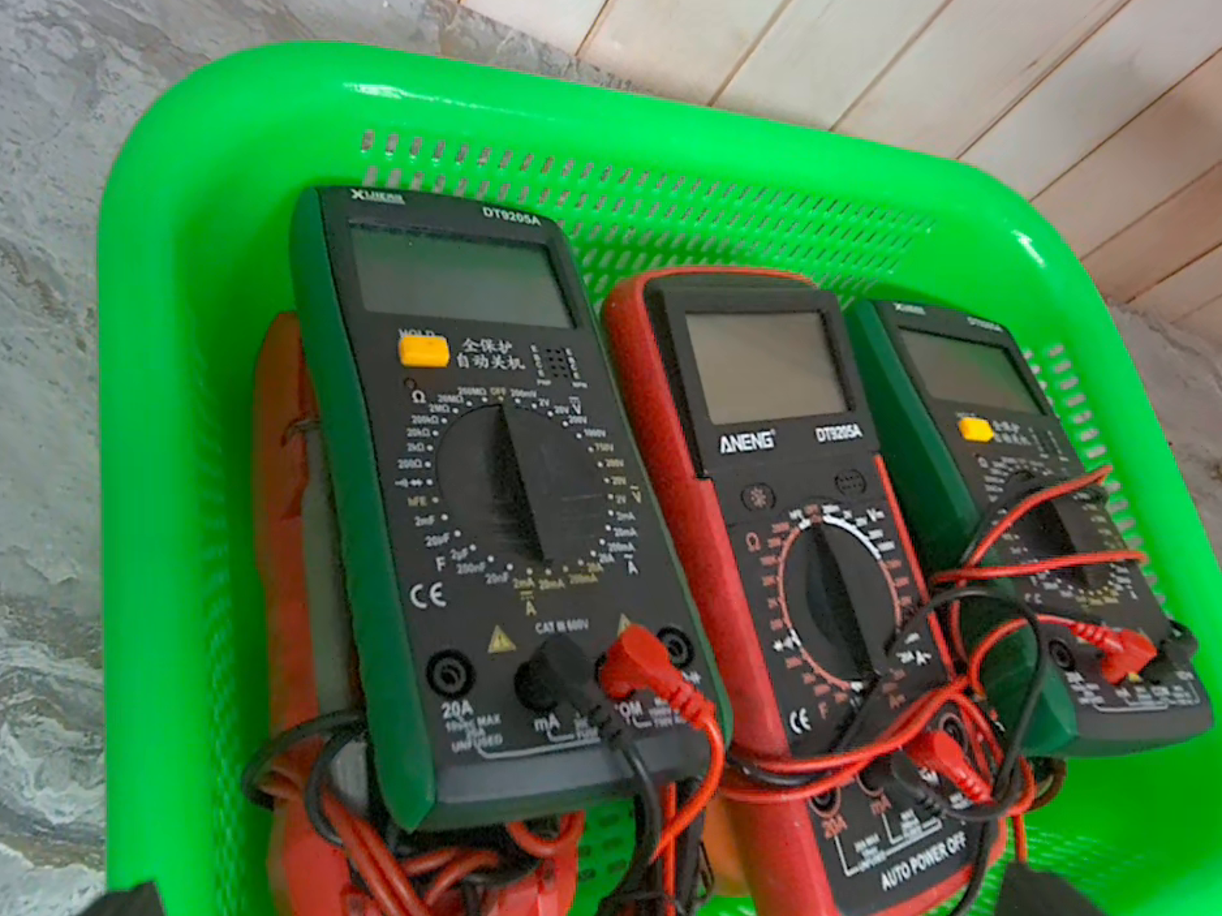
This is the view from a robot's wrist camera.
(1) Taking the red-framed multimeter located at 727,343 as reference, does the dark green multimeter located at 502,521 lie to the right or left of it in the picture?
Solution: left
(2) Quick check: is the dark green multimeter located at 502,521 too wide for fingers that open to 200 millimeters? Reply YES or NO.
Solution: NO
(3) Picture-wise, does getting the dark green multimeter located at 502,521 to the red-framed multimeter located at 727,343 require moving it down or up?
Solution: up
